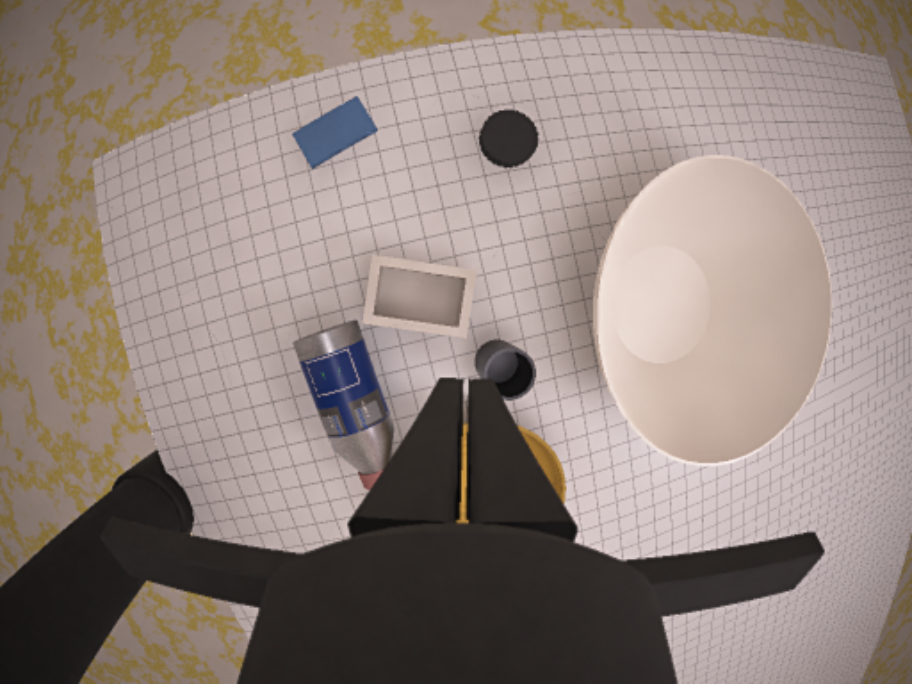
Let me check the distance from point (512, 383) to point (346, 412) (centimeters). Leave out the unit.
13.1
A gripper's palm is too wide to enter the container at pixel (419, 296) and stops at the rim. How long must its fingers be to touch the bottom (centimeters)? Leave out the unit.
3.1
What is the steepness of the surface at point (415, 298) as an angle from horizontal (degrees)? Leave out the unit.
0
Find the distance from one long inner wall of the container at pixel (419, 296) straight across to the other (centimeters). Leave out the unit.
3.7
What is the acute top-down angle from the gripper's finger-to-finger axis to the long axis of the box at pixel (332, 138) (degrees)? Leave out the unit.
31
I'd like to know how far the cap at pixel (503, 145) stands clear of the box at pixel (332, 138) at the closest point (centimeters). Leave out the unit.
8.4
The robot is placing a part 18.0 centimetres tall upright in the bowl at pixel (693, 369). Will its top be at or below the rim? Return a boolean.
false
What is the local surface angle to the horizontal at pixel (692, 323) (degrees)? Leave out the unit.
0
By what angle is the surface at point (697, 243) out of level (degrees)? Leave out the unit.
54
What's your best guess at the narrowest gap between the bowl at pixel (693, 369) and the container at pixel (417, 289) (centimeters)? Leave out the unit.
8.7
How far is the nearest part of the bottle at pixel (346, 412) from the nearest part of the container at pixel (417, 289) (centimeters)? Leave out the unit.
0.5
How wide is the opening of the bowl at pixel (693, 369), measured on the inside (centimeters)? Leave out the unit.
22.2
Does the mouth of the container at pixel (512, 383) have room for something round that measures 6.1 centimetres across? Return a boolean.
false
